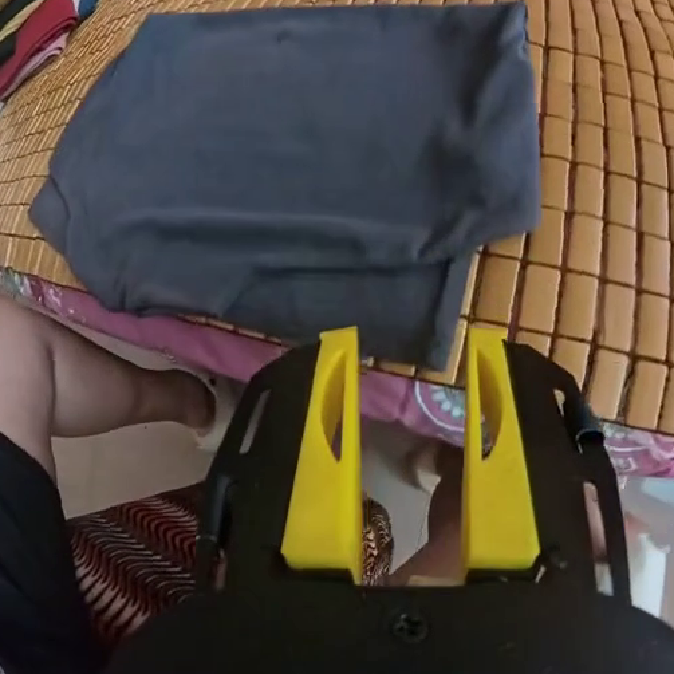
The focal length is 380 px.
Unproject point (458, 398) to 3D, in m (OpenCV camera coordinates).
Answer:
(0.076, 0.040, 0.228)

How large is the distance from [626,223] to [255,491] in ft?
0.861

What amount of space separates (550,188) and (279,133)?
0.211m

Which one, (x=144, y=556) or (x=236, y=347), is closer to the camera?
(x=236, y=347)

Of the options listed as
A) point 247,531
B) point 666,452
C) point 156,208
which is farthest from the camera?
point 156,208

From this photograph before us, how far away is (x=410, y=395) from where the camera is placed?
0.780 ft

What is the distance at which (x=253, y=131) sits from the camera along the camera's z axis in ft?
0.939

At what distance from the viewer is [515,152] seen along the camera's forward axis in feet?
0.667

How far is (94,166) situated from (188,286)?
0.237m

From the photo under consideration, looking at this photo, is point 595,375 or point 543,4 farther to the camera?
point 543,4

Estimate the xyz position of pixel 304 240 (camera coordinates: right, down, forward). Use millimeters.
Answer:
(-22, -62, 242)

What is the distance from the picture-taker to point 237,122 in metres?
0.295

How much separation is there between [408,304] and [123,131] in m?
0.370

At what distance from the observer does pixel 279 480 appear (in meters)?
0.075

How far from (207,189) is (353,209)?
12.8 centimetres

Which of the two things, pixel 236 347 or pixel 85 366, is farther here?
pixel 85 366

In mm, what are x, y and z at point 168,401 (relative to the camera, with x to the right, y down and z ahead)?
(-326, 121, 690)

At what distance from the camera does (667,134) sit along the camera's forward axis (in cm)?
18.9

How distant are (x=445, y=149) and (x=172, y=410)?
677mm

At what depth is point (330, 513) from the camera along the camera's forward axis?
6.7 cm

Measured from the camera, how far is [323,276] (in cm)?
24.1

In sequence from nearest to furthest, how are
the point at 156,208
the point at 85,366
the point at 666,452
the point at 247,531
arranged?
the point at 247,531
the point at 666,452
the point at 156,208
the point at 85,366

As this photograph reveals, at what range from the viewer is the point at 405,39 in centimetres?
26.8
